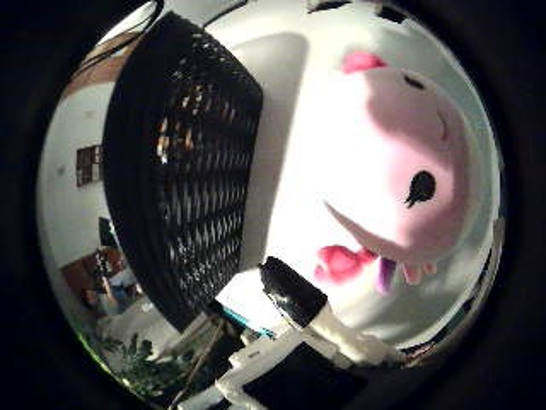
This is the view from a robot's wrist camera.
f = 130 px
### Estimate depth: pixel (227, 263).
16.8 centimetres or so.

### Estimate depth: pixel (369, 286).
11.3 centimetres or so.

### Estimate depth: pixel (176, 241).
8.2 centimetres or so.

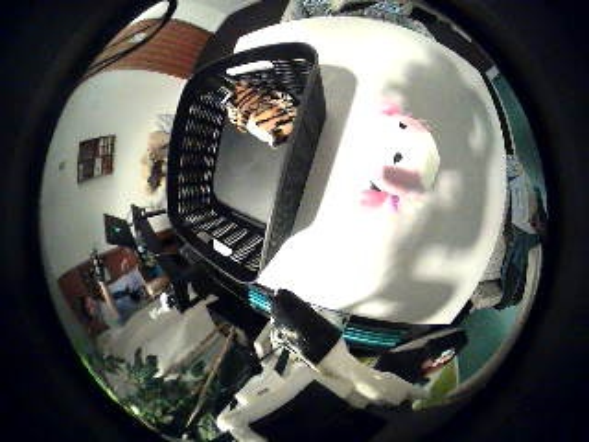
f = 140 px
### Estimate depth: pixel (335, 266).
28.7 centimetres or so.

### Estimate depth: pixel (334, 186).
25.4 centimetres or so.

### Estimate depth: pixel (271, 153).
27.6 centimetres or so.

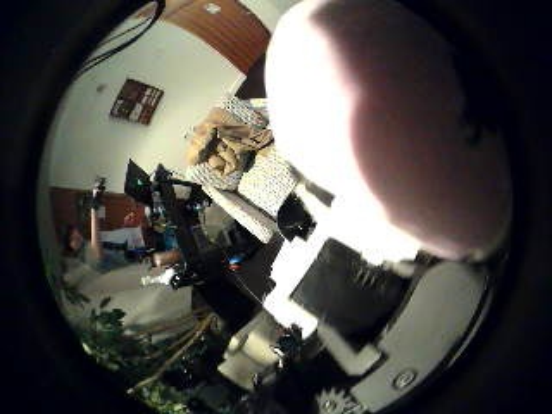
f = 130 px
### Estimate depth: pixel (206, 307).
102.6 centimetres or so.

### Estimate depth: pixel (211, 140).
64.6 centimetres or so.

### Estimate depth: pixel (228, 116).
68.0 centimetres or so.

